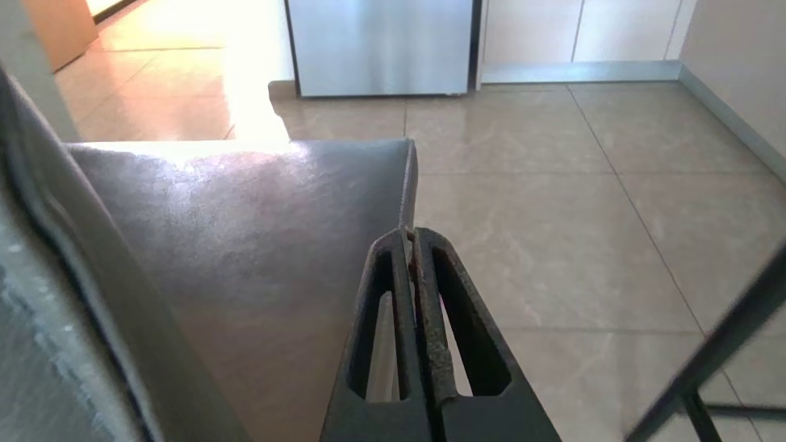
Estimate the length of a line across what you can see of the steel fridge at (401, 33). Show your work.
Physical size ~ 63.7 cm
Opposite edges: (289, 33), (474, 33)
Apparent size = 474 - 289 = 185 px
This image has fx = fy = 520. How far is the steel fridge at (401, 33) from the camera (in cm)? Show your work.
Depth = focal length * physical size / apparent size = 520 * 63.7 / 185 = 179.0 cm
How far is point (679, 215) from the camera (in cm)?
130.7
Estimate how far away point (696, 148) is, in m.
1.55
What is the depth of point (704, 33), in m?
1.71
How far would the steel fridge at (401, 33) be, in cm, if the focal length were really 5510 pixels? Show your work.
Depth = focal length * physical size / apparent size = 5510 * 63.7 / 185 = 1897.2 cm
